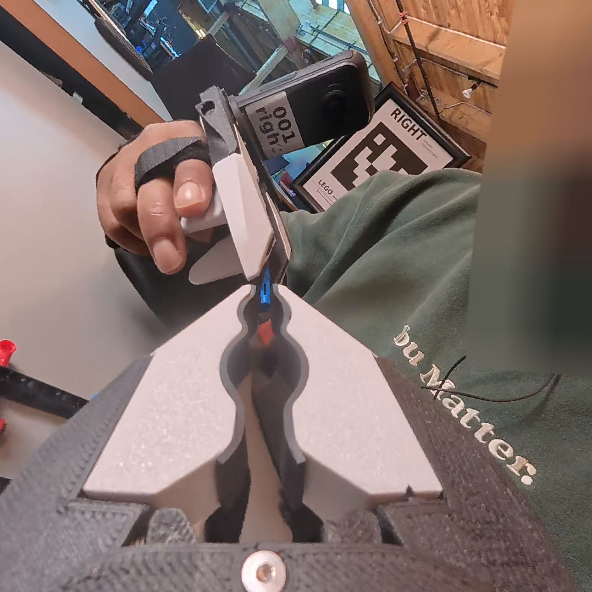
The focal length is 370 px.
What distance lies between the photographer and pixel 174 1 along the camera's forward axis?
4.755m

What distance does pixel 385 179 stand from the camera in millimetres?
409

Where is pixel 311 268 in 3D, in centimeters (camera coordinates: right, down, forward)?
(1.5, -2.9, 43.0)

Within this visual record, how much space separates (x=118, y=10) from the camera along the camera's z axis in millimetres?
3620

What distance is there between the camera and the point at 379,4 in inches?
193.69

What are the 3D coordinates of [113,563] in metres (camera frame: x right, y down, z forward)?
(-0.025, 0.037, 0.047)

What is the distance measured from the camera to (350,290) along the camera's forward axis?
35.1cm

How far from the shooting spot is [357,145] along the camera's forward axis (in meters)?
0.886

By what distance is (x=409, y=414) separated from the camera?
0.080m

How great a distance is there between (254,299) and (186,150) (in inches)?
4.10

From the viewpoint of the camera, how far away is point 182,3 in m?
4.910

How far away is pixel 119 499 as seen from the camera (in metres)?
0.059

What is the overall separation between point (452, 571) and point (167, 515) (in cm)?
4.3

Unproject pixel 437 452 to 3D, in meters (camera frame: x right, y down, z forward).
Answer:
(0.027, 0.031, 0.072)
